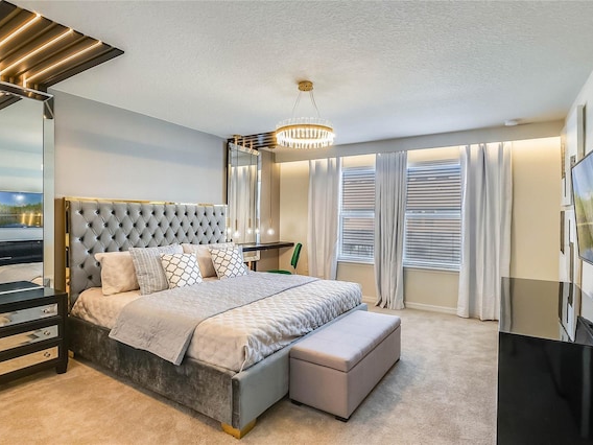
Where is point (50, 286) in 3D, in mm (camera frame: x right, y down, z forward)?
(-2353, 615, 3213)

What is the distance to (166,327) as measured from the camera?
2.49 meters

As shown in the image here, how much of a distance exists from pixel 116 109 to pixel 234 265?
2.25 meters

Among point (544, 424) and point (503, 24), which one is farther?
point (503, 24)

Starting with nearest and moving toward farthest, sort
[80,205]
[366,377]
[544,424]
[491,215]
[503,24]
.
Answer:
[544,424], [503,24], [366,377], [80,205], [491,215]

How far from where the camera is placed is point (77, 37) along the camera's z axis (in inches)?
90.8

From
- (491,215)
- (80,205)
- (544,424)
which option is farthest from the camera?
(491,215)

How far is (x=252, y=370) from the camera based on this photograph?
7.09 feet

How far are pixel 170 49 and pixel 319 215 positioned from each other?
3.90 meters

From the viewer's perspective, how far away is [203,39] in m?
2.32

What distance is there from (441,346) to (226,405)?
255cm

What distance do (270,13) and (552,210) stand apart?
4.25m

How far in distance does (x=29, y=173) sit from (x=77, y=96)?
956 mm

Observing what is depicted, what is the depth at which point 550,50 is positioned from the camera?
2416mm

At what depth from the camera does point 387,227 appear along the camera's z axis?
17.2 feet

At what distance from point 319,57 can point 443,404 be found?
9.20 ft

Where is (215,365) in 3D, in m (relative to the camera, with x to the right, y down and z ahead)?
(-0.54, 0.95, 2.24)

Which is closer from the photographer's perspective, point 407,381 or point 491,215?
point 407,381

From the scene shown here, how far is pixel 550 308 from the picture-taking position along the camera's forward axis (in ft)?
7.57

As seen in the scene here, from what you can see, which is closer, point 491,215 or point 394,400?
point 394,400

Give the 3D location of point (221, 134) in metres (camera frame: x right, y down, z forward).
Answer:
(-1.13, -1.34, 5.06)

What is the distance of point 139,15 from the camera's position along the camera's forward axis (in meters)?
2.04

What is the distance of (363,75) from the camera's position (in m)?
2.87
